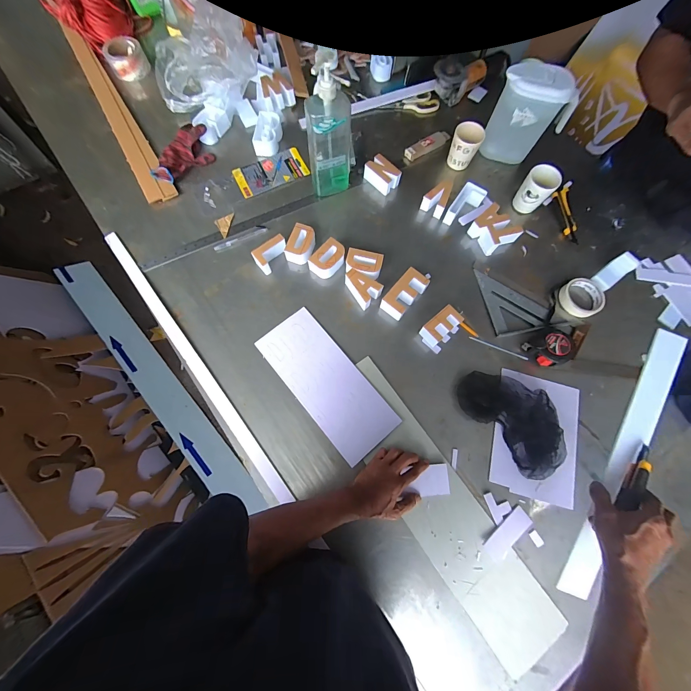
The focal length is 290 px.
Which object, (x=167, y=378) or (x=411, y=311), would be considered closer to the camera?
(x=411, y=311)

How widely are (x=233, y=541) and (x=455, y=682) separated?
548 millimetres

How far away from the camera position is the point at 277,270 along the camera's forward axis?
2.350ft

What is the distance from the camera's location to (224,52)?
2.310 feet

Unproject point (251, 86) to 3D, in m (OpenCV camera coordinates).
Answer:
(-0.272, -0.751, 0.850)

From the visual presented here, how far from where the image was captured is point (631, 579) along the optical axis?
374 millimetres

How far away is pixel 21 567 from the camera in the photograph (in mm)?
728

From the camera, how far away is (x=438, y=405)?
63.8 centimetres

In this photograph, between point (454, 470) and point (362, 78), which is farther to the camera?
point (362, 78)

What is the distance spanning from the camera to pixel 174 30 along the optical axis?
2.670ft

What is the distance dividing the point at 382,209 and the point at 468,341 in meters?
0.411

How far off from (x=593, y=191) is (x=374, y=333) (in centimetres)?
69.3

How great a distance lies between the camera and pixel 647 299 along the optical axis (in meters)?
0.718

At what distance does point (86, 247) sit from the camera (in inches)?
63.33

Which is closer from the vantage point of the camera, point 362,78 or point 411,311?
point 411,311

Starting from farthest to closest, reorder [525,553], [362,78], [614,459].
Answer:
[362,78]
[525,553]
[614,459]

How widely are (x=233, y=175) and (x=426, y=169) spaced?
0.528 m

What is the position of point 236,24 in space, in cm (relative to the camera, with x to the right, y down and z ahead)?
(-27.0, -79.4, 72.6)

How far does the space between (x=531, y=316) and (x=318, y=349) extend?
50.5 cm

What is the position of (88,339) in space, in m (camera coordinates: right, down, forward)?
(-1.191, -0.029, 1.357)

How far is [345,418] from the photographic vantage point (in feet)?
2.014

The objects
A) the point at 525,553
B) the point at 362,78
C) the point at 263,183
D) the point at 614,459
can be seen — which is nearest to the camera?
the point at 614,459

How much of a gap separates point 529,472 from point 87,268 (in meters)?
2.004
